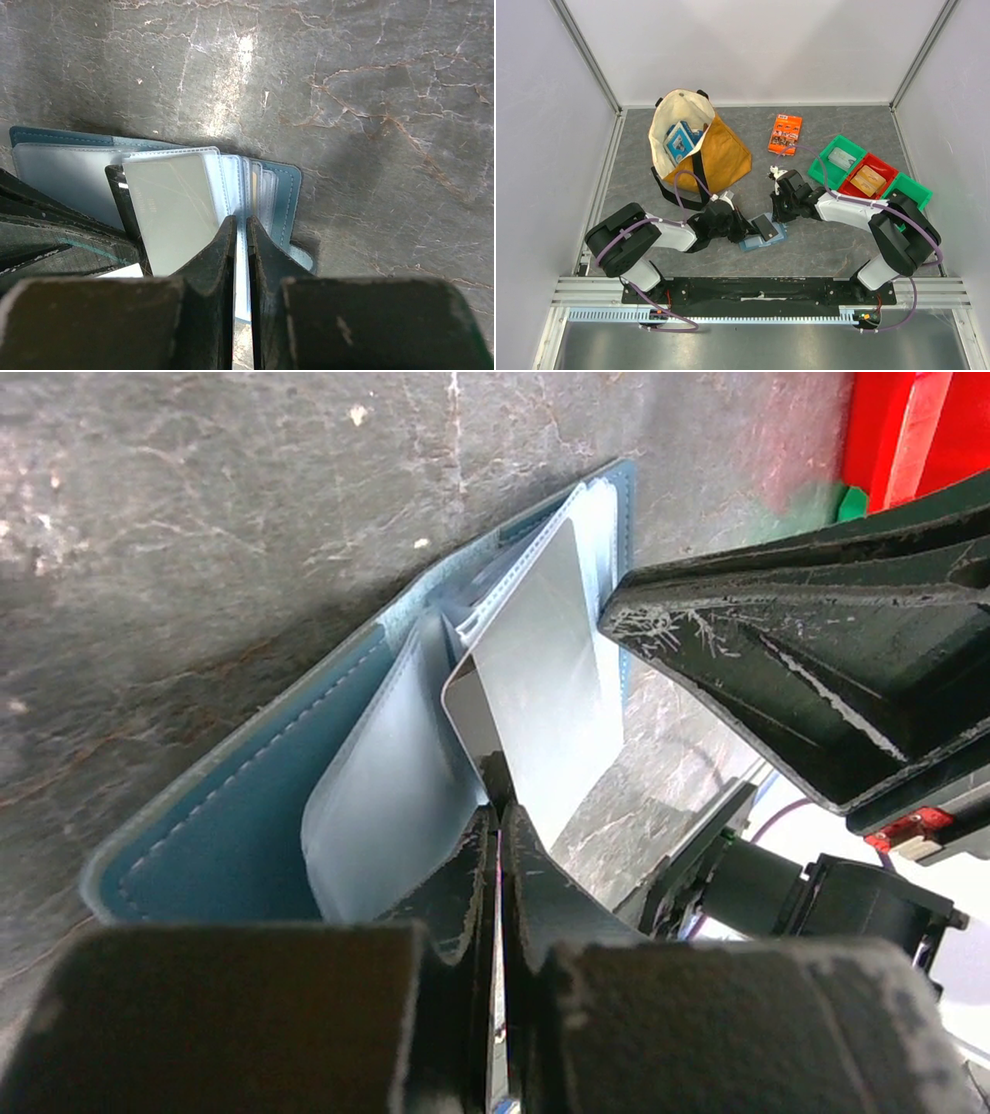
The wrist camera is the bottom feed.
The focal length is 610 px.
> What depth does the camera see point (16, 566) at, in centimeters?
about 6.8 cm
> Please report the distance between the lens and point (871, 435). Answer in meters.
about 0.334 m
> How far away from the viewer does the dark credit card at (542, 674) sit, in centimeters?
about 14.7 cm
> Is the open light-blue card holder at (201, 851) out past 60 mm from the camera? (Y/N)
Y
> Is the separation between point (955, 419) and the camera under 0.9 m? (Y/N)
Y
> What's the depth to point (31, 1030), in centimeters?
about 3.2 cm
